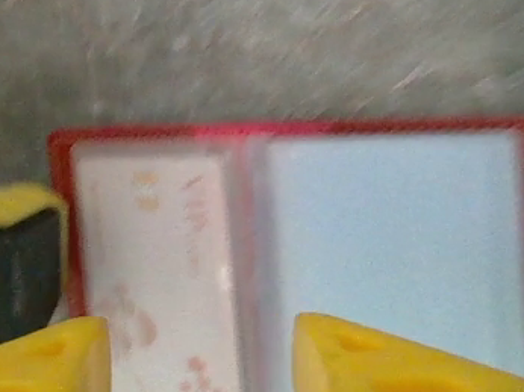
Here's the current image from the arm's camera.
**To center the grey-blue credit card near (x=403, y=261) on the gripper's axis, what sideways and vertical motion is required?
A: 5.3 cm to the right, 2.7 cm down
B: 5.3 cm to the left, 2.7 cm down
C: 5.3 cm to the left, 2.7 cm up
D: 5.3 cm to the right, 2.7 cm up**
A

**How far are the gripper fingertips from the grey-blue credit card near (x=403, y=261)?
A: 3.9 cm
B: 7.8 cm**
B

